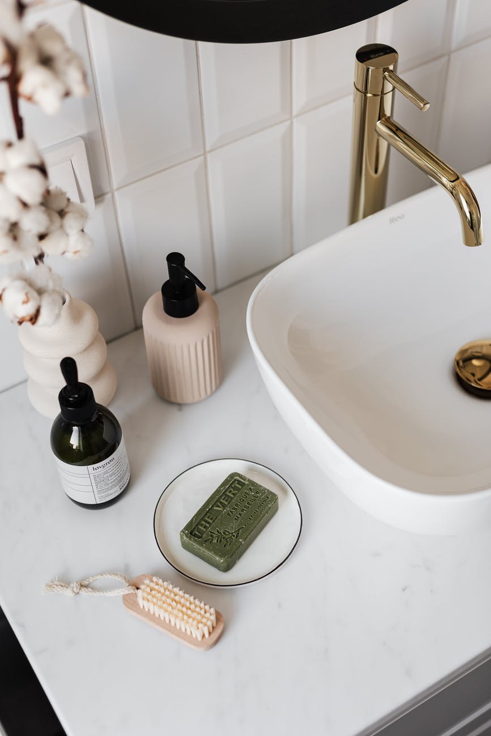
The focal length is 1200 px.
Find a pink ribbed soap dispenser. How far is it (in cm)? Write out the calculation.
Pixel: (183, 337)
Edges: (176, 253), (187, 403)
Span in the image = sqrt((187 - 176)**2 + (403 - 253)**2) = 150 px
True span ~ 14.8 cm
Distance = focal length * true span / span in the image = 1200 * 14.8 / 150 = 118.4 cm
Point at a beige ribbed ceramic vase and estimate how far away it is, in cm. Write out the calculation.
Pixel: (64, 345)
Edges: (49, 416), (83, 302)
Span in the image = sqrt((83 - 49)**2 + (416 - 302)**2) = 119 px
True span ~ 11.6 cm
Distance = focal length * true span / span in the image = 1200 * 11.6 / 119 = 117.0 cm
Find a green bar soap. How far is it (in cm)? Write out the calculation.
Pixel: (229, 521)
Edges: (196, 556), (263, 486)
Span in the image = sqrt((263 - 196)**2 + (556 - 486)**2) = 97 px
True span ~ 9.0 cm
Distance = focal length * true span / span in the image = 1200 * 9.0 / 97 = 111.3 cm
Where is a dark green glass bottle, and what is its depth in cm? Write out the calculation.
Pixel: (88, 446)
Edges: (65, 358), (102, 506)
Span in the image = sqrt((102 - 65)**2 + (506 - 358)**2) = 153 px
True span ~ 14.0 cm
Distance = focal length * true span / span in the image = 1200 * 14.0 / 153 = 109.8 cm
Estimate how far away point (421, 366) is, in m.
1.24
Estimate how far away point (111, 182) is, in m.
1.19
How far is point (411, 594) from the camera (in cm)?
109.4
